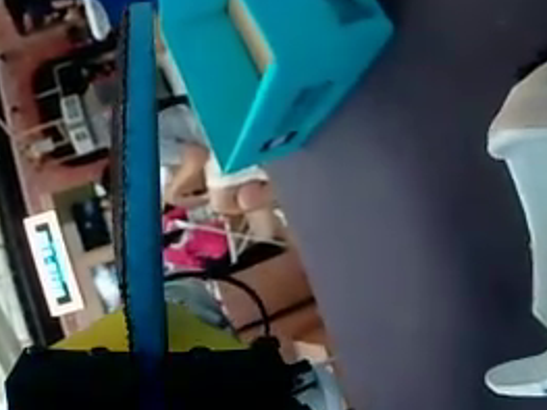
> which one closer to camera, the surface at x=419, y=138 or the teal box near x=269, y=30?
teal box near x=269, y=30
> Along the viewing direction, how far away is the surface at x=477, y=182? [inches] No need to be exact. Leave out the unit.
15
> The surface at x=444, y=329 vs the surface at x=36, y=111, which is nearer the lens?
surface at x=444, y=329
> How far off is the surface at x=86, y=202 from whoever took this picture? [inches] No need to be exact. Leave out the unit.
259
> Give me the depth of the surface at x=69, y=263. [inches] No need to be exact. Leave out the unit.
252
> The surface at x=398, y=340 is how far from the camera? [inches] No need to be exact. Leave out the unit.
25
